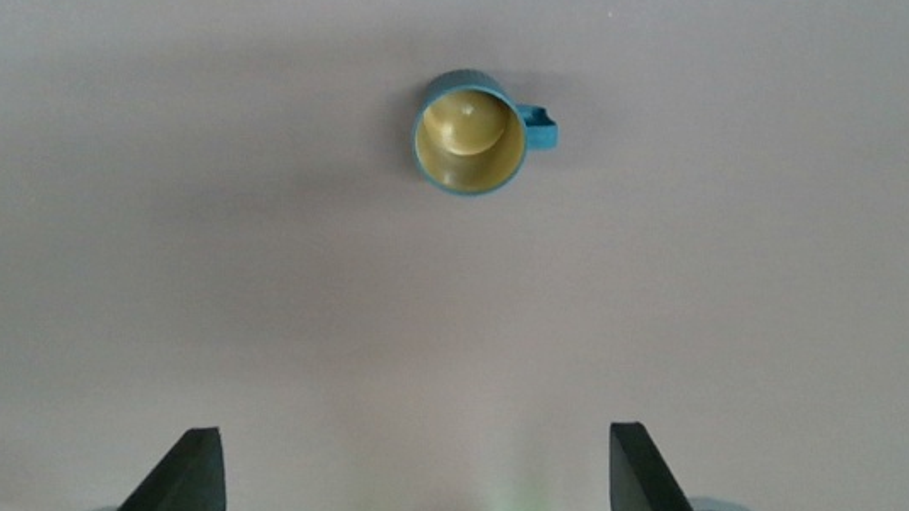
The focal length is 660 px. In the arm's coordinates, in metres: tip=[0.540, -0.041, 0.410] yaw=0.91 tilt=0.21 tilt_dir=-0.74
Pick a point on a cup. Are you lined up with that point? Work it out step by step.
Cup: pixel (474, 136)
Going straight down, the gripper lands at: (449, 114)
Offset right in the picture ≈ 0.020 m
Offset up in the picture ≈ -0.020 m
Picture right, in the arm's axes = (cos(yaw), sin(yaw)) = (cos(0.91), sin(0.91)) = (0.614, 0.790)
Picture up, in the arm's axes = (-sin(yaw), cos(yaw)) = (-0.790, 0.614)
Move = offset right × picture right + offset up × picture up = 0.020 × (0.614, 0.790) + (-0.020) × (-0.790, 0.614) = (0.028, 0.004) m
Goal = tip + move = (0.540, -0.041) + (0.028, 0.004) = (0.568, -0.037) m
Distance to move = √(0.028² + 0.004²) = 0.028 m
Lined up (within 0.02 m)? 0.028 ≥ 0.02, so no
